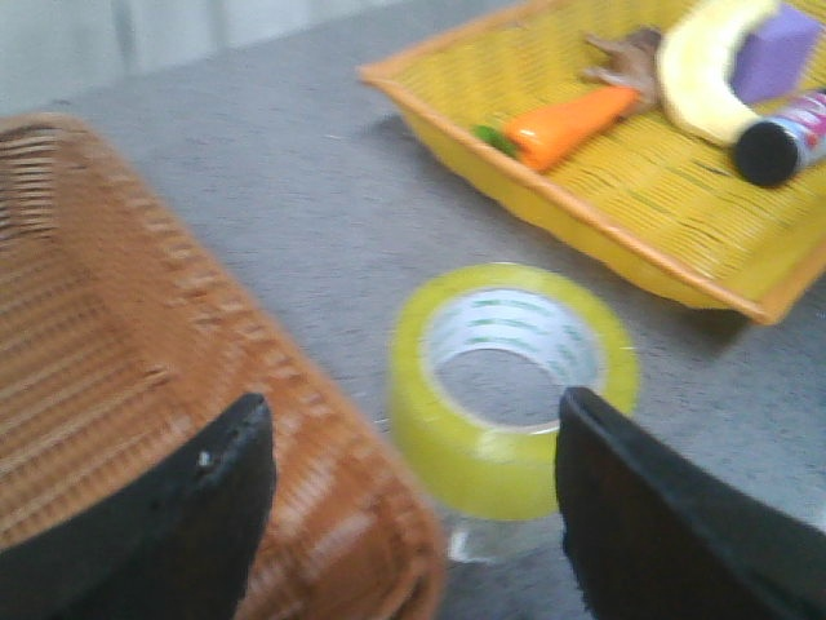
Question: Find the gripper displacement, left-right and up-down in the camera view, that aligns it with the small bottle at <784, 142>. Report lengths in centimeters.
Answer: Just 24.6cm to the right and 1.1cm up.

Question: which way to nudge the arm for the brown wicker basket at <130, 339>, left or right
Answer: I'd say left.

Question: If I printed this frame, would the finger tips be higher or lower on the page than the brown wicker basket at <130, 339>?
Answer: In the frame, the finger tips appear lower than the brown wicker basket at <130, 339>.

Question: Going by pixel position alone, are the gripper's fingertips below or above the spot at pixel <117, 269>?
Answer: In the picture, the gripper's fingertips are below the spot at pixel <117, 269>.

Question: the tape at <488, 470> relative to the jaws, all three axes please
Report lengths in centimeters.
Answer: Travel 3.1cm to the right, 8.5cm down and 11.2cm forward.

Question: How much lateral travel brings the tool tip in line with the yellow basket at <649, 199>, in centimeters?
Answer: Maybe 16.4cm to the right.

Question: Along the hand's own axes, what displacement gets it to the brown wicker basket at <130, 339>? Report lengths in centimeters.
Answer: Using the gripper's own axes, the move from the fingertips to the brown wicker basket at <130, 339> is 13.9cm to the left, 6.7cm down and 19.7cm forward.

